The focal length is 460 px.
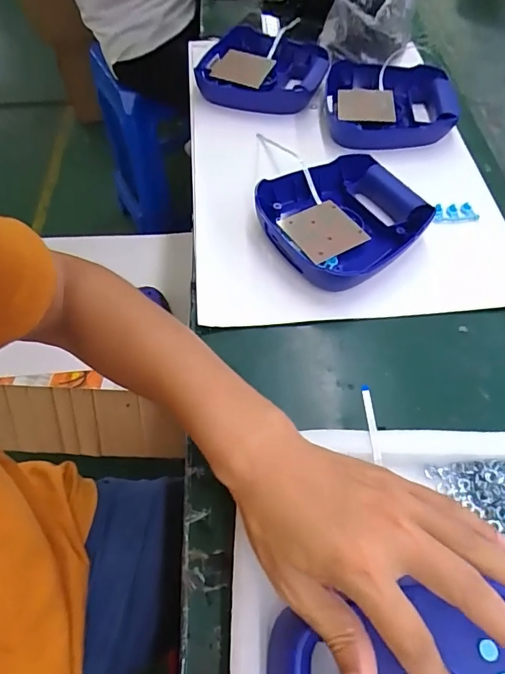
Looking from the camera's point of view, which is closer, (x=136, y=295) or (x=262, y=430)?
(x=262, y=430)

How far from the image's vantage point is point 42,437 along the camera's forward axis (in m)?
0.957

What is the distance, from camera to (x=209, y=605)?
13.72 inches

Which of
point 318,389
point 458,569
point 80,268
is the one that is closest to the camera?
point 458,569

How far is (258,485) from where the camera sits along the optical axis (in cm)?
28.3

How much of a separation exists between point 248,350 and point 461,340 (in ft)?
0.729

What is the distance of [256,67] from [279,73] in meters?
0.037

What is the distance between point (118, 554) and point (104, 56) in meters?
1.057

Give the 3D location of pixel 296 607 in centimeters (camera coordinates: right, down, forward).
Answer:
(2.5, 15.4, 26.0)

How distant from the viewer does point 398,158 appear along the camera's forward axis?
0.651m

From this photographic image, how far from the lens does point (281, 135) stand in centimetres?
67.0

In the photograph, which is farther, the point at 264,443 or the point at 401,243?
the point at 401,243

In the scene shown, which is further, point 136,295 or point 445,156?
point 445,156

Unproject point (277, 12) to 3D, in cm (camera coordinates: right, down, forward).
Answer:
(4.8, -62.0, 88.9)

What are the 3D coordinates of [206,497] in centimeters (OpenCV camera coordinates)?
(-3.9, 13.7, 39.3)

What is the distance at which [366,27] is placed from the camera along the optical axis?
26.86 inches

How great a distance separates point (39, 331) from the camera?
1.357ft

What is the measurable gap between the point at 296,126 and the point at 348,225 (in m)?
0.256

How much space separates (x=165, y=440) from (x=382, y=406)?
59.2cm

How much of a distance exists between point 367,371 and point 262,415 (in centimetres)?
17.4

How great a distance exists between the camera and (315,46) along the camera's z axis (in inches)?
29.07

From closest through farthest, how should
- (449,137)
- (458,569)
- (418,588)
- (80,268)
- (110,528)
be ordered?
(458,569) → (418,588) → (80,268) → (110,528) → (449,137)

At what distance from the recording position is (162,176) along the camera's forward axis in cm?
128.9
